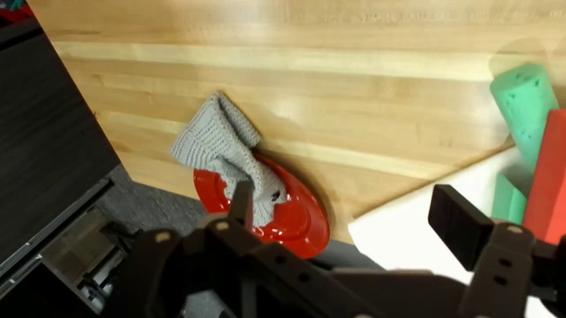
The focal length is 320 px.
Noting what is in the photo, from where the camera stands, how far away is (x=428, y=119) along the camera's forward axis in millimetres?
344

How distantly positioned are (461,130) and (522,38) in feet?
0.32

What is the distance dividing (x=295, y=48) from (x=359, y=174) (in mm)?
182

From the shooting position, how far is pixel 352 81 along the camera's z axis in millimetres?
355

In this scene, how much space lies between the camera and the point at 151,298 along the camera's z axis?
80mm

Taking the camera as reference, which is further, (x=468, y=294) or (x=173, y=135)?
(x=173, y=135)

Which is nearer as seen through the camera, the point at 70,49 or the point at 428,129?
the point at 428,129

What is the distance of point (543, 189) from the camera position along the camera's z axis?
0.26 m

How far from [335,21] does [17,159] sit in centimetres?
77.9

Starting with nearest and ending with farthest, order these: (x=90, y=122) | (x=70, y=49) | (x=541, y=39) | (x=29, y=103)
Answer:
(x=541, y=39), (x=70, y=49), (x=29, y=103), (x=90, y=122)

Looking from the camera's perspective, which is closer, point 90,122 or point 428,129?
point 428,129

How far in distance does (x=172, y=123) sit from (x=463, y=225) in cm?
49.3

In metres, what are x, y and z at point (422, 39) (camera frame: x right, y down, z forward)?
(0.128, -0.111, 0.299)

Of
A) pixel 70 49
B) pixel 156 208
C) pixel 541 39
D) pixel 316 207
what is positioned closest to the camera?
pixel 541 39

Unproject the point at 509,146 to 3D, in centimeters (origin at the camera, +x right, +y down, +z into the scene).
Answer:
(22.5, -1.3, 32.3)

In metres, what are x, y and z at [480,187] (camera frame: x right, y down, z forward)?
(0.209, 0.030, 0.345)

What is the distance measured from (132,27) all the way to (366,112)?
335 mm

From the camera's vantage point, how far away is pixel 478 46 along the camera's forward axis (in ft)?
0.93

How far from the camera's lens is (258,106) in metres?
0.43

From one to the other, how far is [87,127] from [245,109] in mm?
636

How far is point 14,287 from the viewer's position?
2373mm

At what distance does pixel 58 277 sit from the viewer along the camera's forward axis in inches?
102.37

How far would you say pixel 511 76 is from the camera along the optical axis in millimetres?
274
